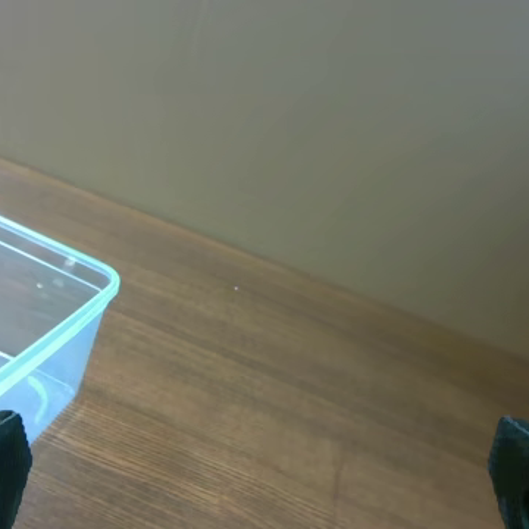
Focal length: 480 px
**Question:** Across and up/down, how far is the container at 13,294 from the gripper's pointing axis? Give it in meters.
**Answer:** 0.170 left, then 0.084 down

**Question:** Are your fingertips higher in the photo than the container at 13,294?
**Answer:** no

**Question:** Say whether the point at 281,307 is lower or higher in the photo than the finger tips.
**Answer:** higher

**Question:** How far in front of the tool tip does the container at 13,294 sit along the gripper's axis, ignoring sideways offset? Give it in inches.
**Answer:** 8.5

